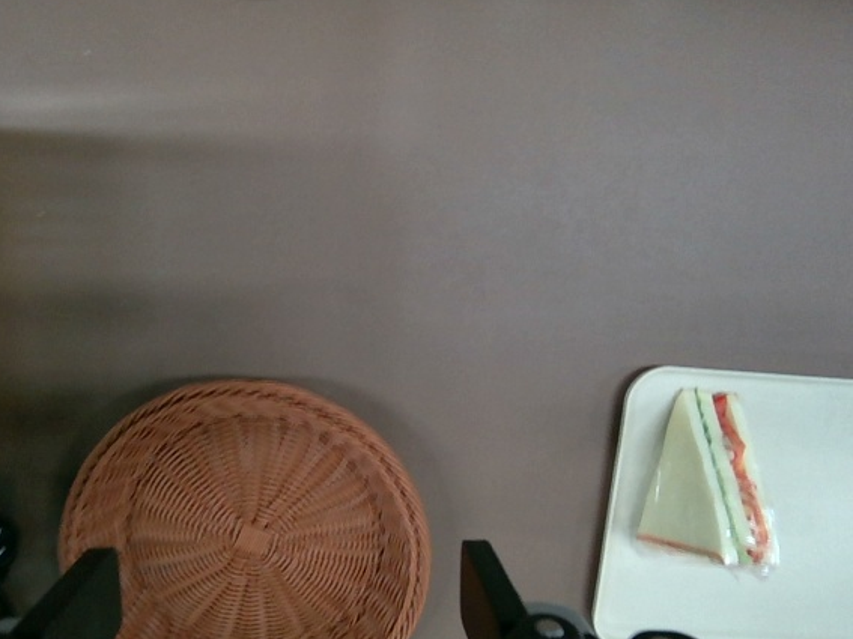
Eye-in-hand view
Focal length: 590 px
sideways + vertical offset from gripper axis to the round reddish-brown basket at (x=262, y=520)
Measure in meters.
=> Go 0.083 meters left and 0.148 meters down.
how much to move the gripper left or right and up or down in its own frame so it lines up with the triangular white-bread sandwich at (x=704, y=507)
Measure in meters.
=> You'd move 0.283 meters right and 0.128 meters down.
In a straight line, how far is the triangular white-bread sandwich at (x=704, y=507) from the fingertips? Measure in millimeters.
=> I'd put it at 427 millimeters.
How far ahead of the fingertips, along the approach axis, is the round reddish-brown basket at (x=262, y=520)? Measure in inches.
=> The round reddish-brown basket at (x=262, y=520): 12.4 inches.
